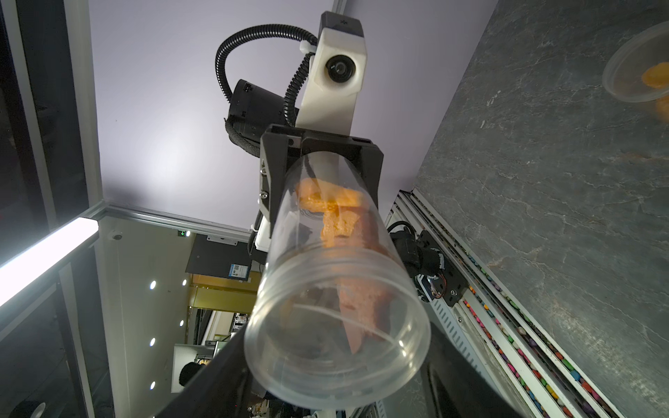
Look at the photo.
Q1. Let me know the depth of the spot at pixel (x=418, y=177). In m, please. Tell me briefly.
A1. 0.747 m or so.

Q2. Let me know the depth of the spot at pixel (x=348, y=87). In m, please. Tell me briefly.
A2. 0.170 m or so.

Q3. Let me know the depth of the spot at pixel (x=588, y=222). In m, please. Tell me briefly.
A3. 0.328 m or so.

